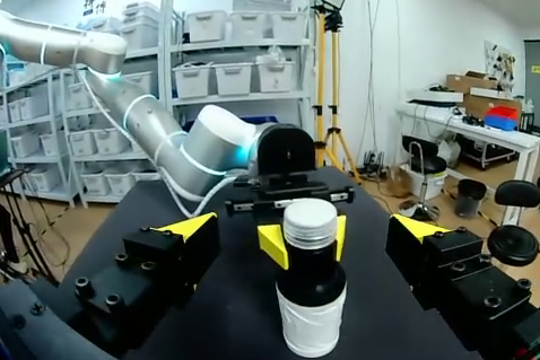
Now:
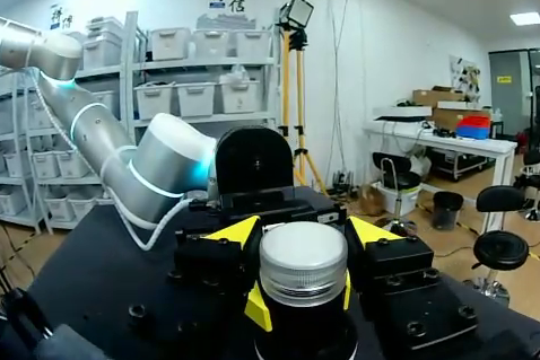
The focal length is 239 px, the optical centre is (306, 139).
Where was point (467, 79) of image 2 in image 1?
[501, 66]
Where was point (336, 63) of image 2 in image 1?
[371, 44]
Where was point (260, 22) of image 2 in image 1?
[295, 3]
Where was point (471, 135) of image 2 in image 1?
[499, 126]
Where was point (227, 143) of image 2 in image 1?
[267, 138]
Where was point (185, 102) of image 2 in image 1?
[223, 81]
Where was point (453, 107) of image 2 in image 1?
[485, 95]
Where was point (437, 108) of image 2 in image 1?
[469, 95]
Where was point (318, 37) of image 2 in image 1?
[353, 18]
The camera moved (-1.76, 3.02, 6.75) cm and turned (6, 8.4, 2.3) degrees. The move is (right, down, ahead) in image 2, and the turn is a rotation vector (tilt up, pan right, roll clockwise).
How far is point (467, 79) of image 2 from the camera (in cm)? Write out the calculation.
Match in image 1: (501, 66)
Lens distortion: too large to triangulate
Depth by eye ~ 335.4 cm
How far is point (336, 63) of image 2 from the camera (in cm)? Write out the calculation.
Match in image 1: (371, 44)
Lens distortion: too large to triangulate
Depth by eye ~ 237.7 cm
